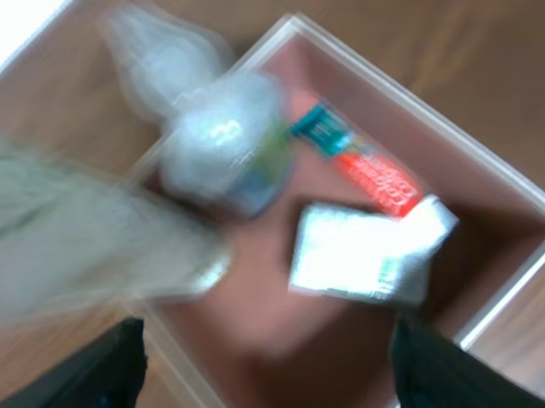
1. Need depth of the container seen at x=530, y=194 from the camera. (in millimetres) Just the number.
178
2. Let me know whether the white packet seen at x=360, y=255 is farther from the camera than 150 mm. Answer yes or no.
Yes
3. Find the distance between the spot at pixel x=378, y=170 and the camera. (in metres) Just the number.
0.267
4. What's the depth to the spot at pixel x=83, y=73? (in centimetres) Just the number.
35.9
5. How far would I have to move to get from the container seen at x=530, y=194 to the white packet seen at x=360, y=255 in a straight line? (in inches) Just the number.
4.0
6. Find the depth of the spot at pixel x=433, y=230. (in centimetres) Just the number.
24.6
